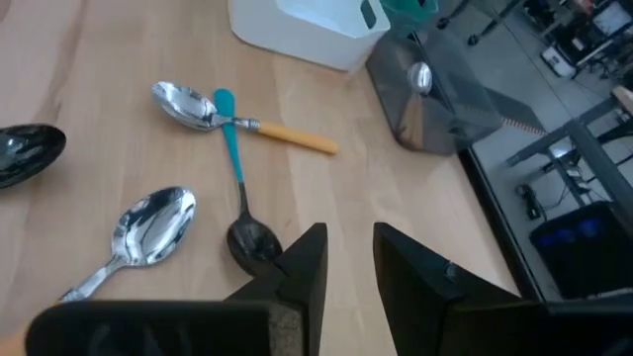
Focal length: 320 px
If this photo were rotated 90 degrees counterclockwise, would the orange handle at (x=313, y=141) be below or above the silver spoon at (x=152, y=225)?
Above.
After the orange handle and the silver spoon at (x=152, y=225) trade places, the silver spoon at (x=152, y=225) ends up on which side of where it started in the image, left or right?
Right.
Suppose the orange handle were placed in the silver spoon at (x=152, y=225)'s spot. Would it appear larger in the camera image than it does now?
Yes.
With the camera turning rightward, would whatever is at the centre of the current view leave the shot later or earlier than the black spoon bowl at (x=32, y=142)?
Later.
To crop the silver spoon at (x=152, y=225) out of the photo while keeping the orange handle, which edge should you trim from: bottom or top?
Bottom.
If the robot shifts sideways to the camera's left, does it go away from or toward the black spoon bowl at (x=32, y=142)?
Toward.
